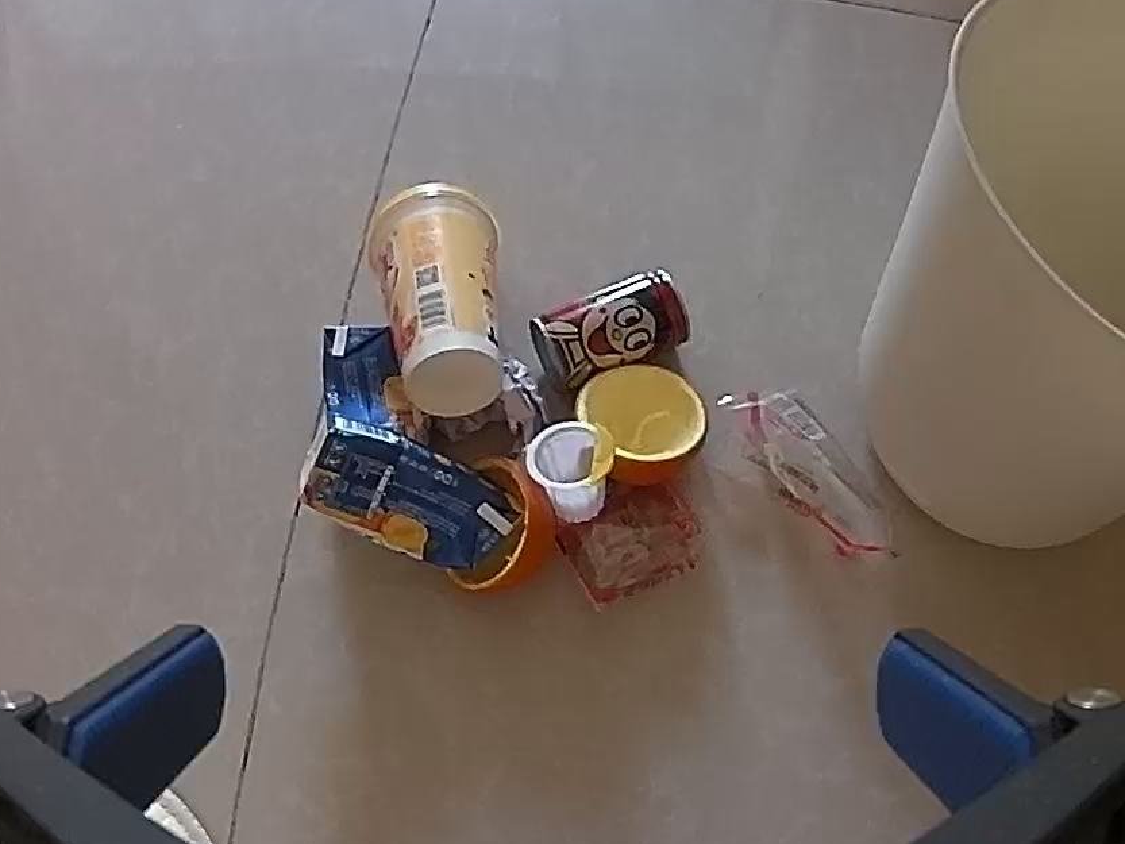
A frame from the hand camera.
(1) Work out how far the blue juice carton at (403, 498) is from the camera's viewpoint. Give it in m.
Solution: 0.513 m
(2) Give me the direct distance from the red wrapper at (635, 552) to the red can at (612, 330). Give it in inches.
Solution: 5.0 in
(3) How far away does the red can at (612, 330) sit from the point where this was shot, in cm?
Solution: 57.4 cm
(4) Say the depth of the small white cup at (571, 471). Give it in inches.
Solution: 21.1 in
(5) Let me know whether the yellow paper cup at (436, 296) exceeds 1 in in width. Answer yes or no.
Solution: yes
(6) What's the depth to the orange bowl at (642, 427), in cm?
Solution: 56.4 cm
